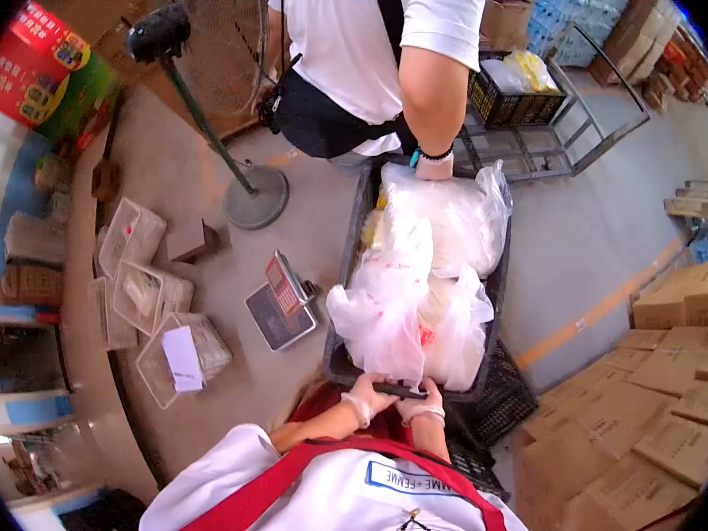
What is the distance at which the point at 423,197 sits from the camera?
20.70 inches

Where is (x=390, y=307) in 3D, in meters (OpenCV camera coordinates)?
(0.054, 0.063, 0.398)

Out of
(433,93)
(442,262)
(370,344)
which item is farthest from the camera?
(442,262)

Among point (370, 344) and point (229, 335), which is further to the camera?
point (229, 335)

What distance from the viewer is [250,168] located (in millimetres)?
1550

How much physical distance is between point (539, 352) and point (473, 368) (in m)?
1.906

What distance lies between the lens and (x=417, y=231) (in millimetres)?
445

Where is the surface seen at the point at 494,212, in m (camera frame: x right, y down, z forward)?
(0.290, -0.111, 0.504)

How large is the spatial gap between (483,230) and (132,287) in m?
1.883

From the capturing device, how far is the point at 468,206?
518 mm

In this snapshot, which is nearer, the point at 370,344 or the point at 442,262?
the point at 370,344

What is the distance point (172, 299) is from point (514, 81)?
84.86 inches

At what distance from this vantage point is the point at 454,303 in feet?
1.460

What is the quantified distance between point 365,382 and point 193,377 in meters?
1.102

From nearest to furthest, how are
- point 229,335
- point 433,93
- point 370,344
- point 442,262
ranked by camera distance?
point 433,93, point 370,344, point 442,262, point 229,335

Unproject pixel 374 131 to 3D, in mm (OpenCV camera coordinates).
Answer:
(40, -260, 481)

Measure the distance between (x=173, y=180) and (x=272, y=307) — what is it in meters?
1.375

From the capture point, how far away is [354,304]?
0.406 metres

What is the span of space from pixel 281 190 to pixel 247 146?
15.44 inches

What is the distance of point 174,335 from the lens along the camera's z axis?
46.09 inches

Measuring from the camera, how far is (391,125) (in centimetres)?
47.7

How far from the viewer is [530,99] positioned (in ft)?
3.168

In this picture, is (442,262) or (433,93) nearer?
(433,93)
